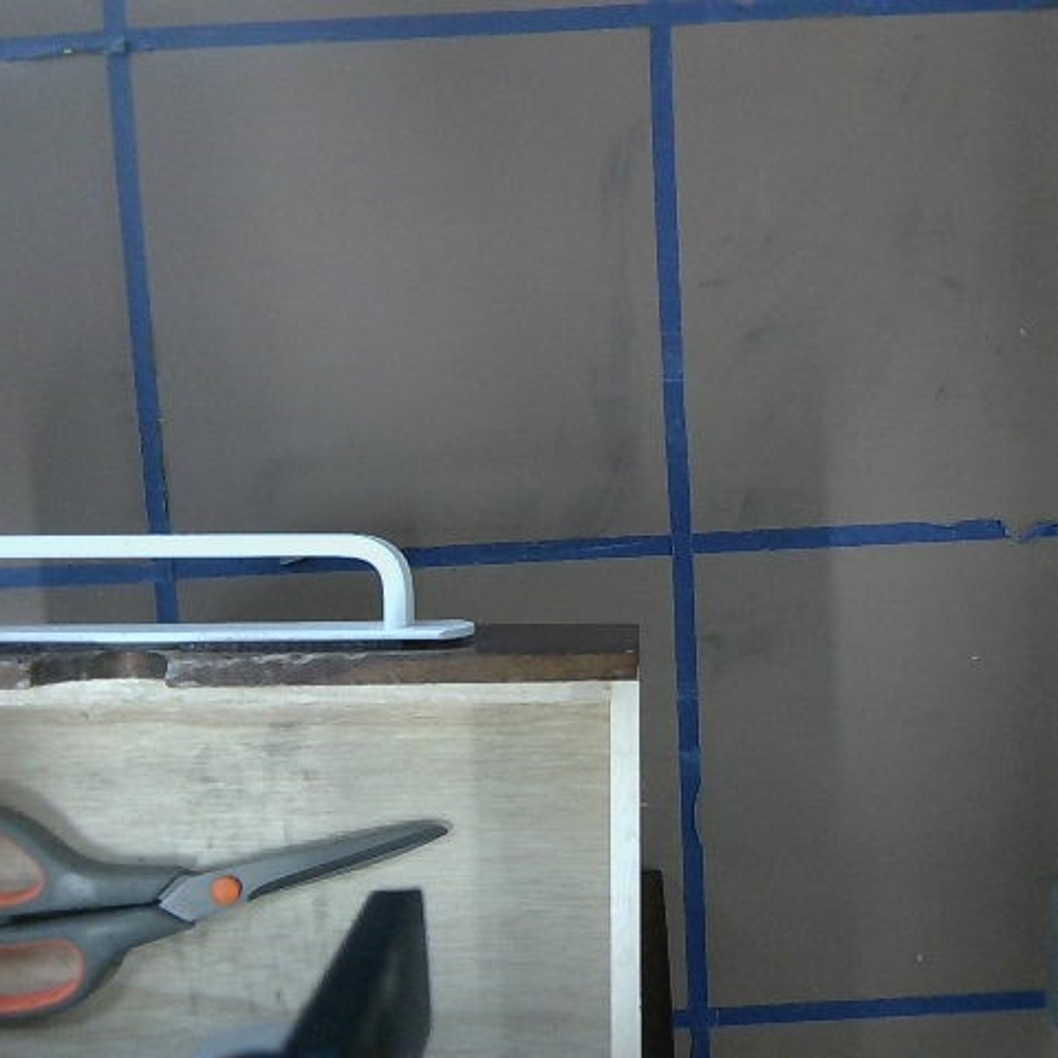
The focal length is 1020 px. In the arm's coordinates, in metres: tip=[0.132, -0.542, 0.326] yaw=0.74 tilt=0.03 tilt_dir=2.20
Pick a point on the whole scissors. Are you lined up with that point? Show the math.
Whole scissors: pixel (146, 893)
Spot straight below the gripper: (680, 610)
Gap right in the picture ~ -0.196 m
Gap up in the picture ~ -0.081 m
Picture right, in the arm's axes = (cos(yaw), sin(yaw)) = (cos(0.74), sin(0.74)) = (0.738, 0.674)
Picture up, in the arm's axes = (-sin(yaw), cos(yaw)) = (-0.674, 0.738)
Move = gap right * picture right + gap up * picture up = -0.196 * (0.738, 0.674) + (-0.081) * (-0.674, 0.738) = (-0.090, -0.192) m
Target = tip + move = (0.132, -0.542) + (-0.090, -0.192) = (0.042, -0.734) m
Length of the move = sqrt((-0.090)**2 + (-0.192)**2) = 0.212 m
Lined up (within 0.02 m)? 0.212 >= 0.02, so no
